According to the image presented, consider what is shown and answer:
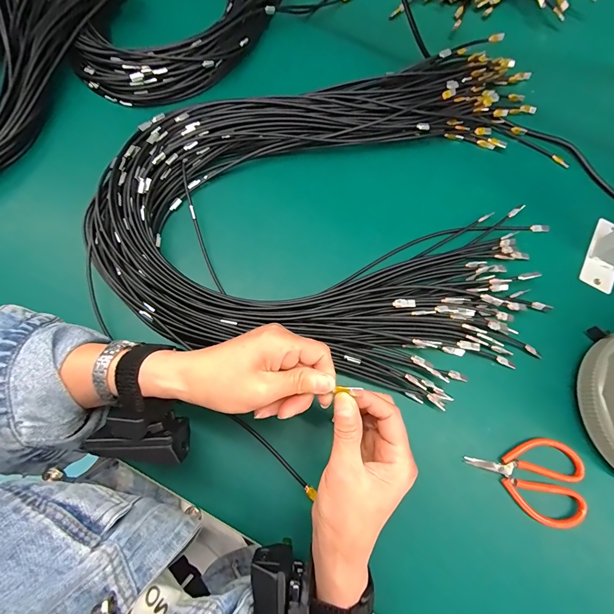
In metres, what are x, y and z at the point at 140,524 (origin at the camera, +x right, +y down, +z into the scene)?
(-0.117, 0.153, 0.233)

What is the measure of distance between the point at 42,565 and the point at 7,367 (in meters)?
0.14

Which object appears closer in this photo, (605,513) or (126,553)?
(126,553)

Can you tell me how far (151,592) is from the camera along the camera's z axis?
0.749ft

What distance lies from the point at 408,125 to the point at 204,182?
0.873 ft

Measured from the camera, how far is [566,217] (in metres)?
0.43

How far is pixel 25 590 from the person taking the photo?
16.9 centimetres

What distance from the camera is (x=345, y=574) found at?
0.23 m

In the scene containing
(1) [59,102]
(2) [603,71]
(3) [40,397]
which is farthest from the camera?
(2) [603,71]

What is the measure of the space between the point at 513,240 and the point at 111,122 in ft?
1.83

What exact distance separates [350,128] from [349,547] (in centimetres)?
42.4

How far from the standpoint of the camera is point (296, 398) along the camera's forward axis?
0.817 ft

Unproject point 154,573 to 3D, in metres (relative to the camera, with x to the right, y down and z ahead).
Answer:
(-0.103, 0.181, 0.225)

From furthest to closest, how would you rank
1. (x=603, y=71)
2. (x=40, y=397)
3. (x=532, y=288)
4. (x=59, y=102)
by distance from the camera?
1. (x=603, y=71)
2. (x=59, y=102)
3. (x=532, y=288)
4. (x=40, y=397)

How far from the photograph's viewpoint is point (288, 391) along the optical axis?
0.24 m

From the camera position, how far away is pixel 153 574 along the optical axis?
0.22 metres

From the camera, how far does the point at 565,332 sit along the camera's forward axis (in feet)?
1.23

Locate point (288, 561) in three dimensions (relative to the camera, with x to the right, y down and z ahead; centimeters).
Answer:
(-1.4, 19.0, 24.8)

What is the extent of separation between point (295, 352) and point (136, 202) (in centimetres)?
25.5

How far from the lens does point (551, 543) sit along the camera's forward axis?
31.5cm

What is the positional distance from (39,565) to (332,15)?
2.361 feet

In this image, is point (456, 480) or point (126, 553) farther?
point (456, 480)

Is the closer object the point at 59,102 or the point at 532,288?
the point at 532,288
